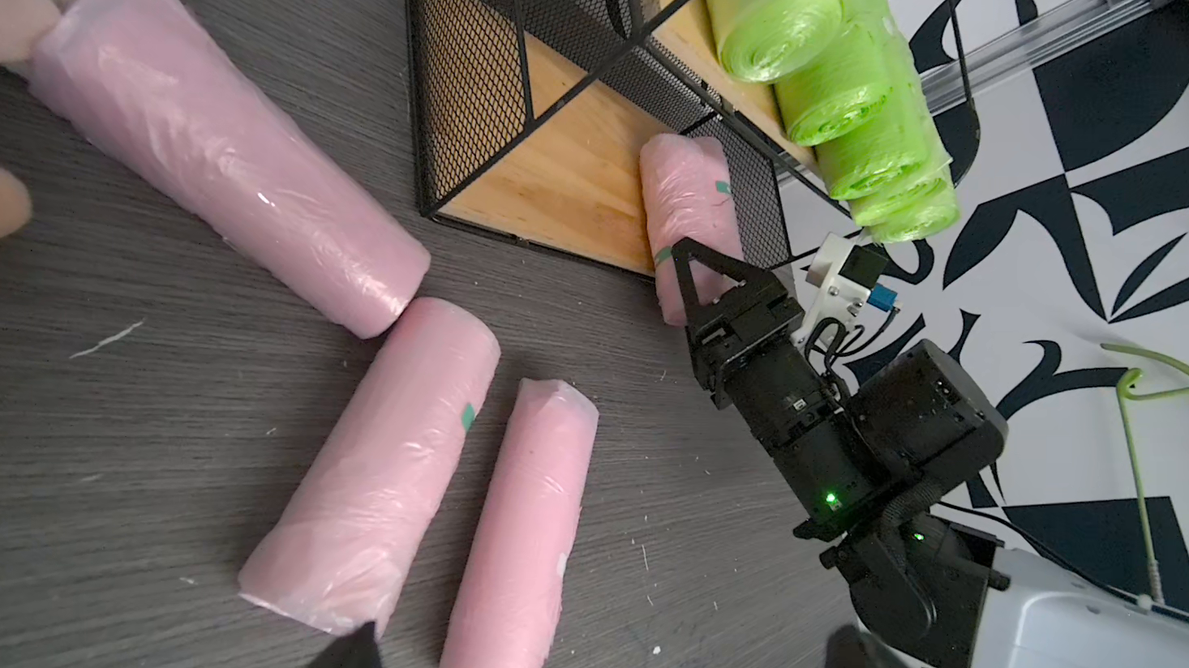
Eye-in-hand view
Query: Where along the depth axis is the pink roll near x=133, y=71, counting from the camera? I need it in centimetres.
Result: The pink roll near x=133, y=71 sits about 17.6 centimetres away.
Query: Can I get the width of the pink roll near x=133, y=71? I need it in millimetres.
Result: Approximately 48 millimetres.
